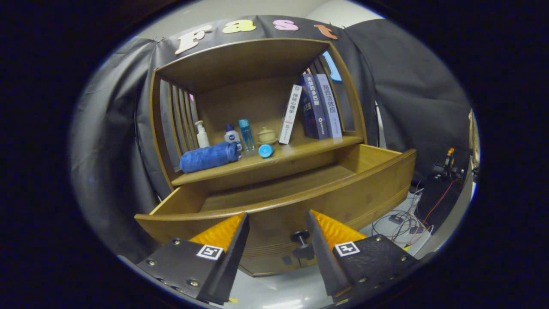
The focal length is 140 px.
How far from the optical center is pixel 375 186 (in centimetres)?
17.4

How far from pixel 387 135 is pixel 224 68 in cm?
121.5

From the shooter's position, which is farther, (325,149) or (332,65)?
(332,65)

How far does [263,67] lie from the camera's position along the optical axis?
446mm

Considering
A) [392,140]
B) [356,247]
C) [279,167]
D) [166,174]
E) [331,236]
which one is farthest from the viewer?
[392,140]

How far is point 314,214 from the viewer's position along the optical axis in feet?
0.444

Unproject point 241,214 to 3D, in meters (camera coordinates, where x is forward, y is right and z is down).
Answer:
(0.136, -0.039, 0.067)

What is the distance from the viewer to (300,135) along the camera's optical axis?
2.106 ft

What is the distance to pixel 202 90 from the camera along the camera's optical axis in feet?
1.662

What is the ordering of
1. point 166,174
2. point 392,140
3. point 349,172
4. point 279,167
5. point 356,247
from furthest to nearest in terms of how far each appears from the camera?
point 392,140 > point 279,167 > point 349,172 > point 166,174 > point 356,247

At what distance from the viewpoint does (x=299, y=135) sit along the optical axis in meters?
0.643

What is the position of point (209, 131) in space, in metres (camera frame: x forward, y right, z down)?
(0.586, -0.320, -0.151)

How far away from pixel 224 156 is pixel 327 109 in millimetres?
343

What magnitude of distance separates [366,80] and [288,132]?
3.035 feet

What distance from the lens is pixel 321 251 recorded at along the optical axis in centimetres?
7.6

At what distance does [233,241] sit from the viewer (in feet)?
0.277

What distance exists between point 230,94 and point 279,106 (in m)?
0.246

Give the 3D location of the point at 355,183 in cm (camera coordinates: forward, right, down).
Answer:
(16.4, 10.3, 3.6)

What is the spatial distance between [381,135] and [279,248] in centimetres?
126.2

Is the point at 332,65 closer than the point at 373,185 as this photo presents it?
No

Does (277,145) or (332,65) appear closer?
(277,145)

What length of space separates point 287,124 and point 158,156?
417mm

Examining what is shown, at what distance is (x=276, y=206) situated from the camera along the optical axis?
0.150 meters
